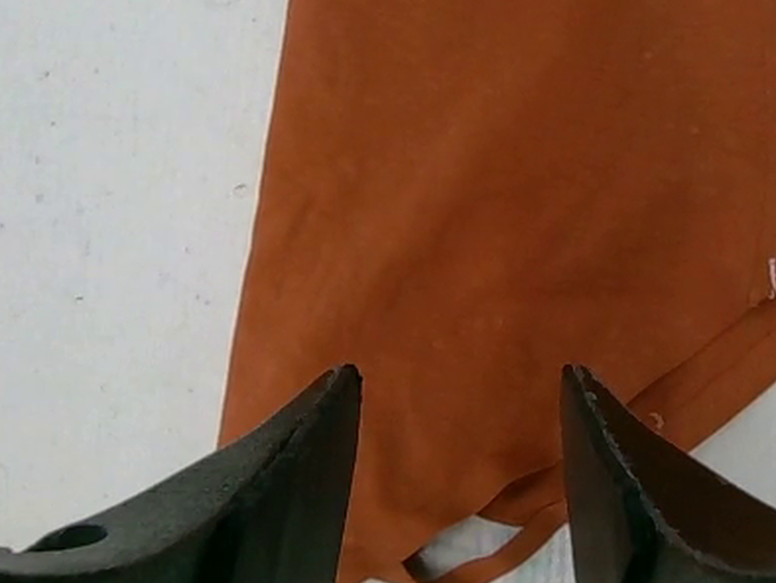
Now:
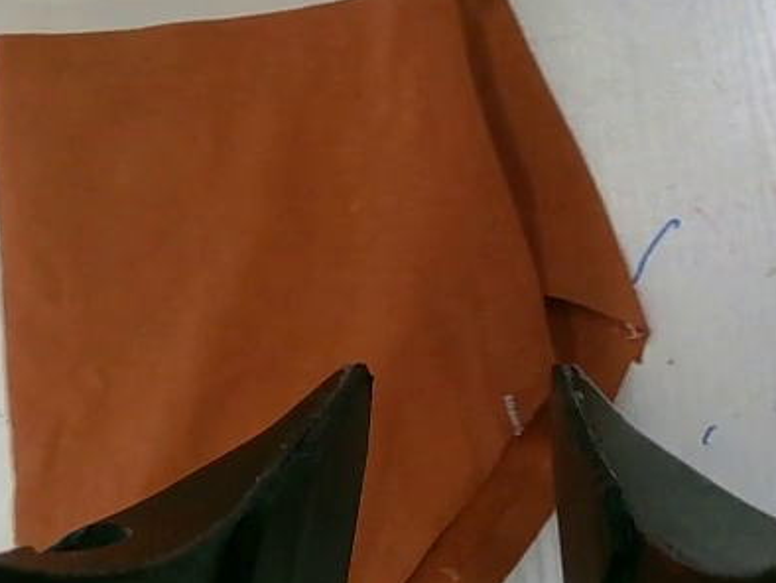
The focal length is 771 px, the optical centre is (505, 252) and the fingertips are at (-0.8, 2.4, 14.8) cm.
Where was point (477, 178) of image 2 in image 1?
out of view
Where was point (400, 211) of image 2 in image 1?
[698, 66]
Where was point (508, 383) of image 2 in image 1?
[775, 247]
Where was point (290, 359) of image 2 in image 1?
[549, 186]
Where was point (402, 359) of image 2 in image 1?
[666, 206]
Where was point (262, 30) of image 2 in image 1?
out of view
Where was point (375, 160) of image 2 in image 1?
[683, 12]
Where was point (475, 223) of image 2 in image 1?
out of view
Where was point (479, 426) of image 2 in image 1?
[734, 281]
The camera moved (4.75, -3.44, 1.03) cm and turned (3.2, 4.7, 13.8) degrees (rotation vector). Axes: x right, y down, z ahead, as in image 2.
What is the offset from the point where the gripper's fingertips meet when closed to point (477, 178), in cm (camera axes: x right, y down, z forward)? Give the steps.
Match in image 1: out of view, so can't triangulate
Estimated depth: about 18.6 cm
Right of the camera = (x - centre x) * depth / focal length = (477 - 505) * 18.6 / 771 = -0.7 cm
Down from the camera = (y - centre y) * depth / focal length = (178 - 252) * 18.6 / 771 = -1.8 cm
From the fingertips = (right, down, depth) - fingertips = (-0.7, -1.8, 18.6) - (-0.8, 2.4, 14.8) = (0.1, -4.2, 3.8) cm
Is that point where the fingertips would close? no
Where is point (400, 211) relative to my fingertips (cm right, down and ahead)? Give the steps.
Match in image 1: (698, 66)
Lens distortion: small
Without the rotation = (698, 66) rotated by (-3.2, -4.7, -13.8) degrees = (587, 81)
Shift in x = 587 - 400 = 187 px
Pixels from centre = 587 - 505 = 82 px
Depth = (focal length * move right - pixels from centre * move ahead) / shift = (771 * 4.75 - 82 * 1.03) / 187 = (3662.25 - 84.46) / 187 = 3577.79 / 187 = 19.1 cm
Right of the camera = (x - centre x) * depth / focal length = (400 - 505) * 19.1 / 771 = -2.6 cm
Down from the camera = (y - centre y) * depth / focal length = (211 - 252) * 19.1 / 771 = -1.0 cm
From the fingertips = (right, down, depth) - fingertips = (-2.6, -1.0, 19.1) - (-0.8, 2.4, 14.8) = (-1.8, -3.4, 4.3) cm
Is that point where the fingertips would close? no
